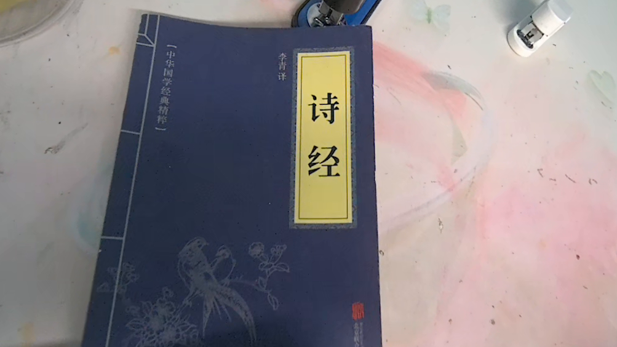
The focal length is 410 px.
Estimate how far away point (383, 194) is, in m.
0.25
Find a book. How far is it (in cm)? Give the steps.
Pixel: (234, 301)
Edge pixels: (104, 220), (377, 236)
Span in pixels = √((377 - 104)² + (236 - 220)²) = 273 px
Actual span ≈ 12.6 cm
Depth = focal length × actual span / span in pixels = 410 × 12.6 / 273 = 18.9 cm
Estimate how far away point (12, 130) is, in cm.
19.2
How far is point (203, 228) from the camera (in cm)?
19.8
